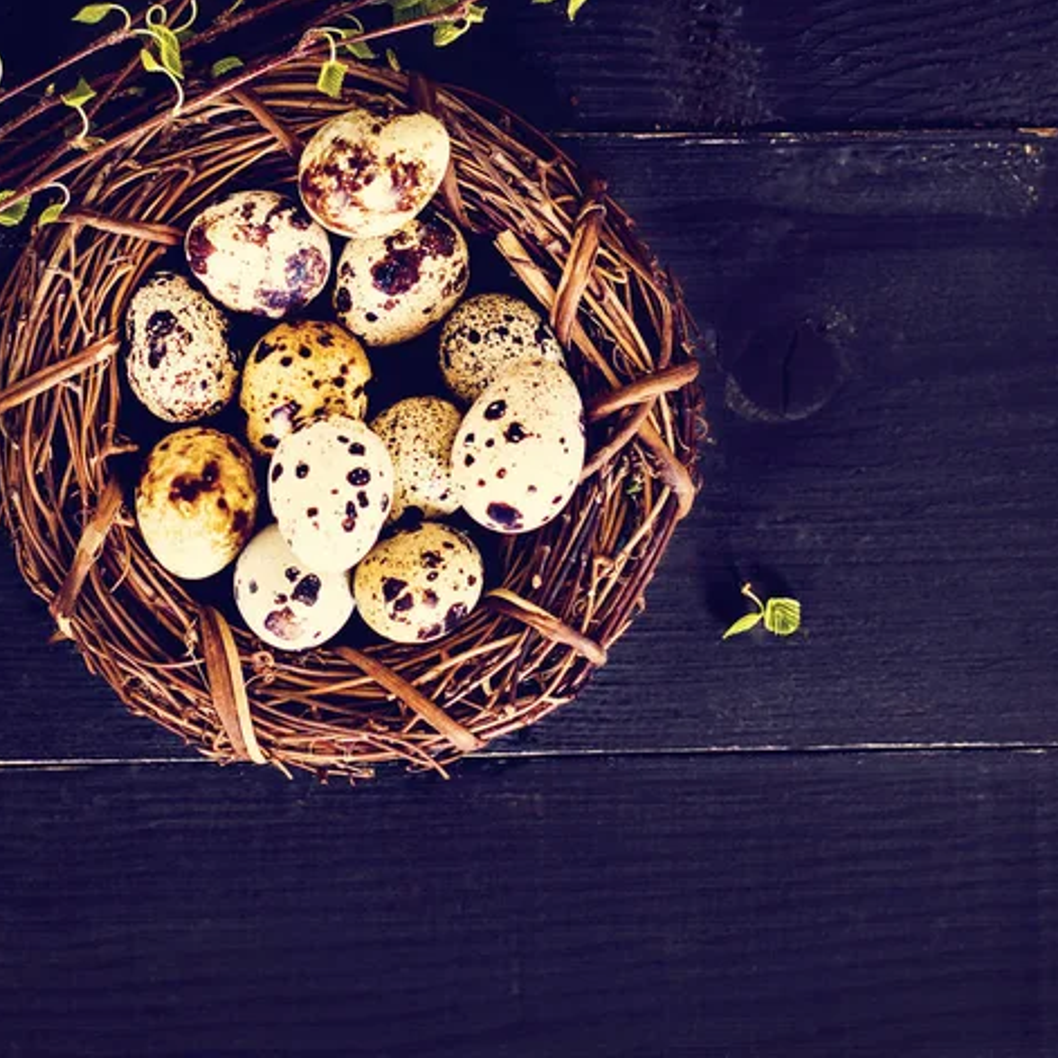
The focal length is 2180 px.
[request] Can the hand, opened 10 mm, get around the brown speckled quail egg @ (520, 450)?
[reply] no
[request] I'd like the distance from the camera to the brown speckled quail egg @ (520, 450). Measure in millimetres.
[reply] 427 mm
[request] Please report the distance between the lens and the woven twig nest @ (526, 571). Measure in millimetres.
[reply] 451 mm
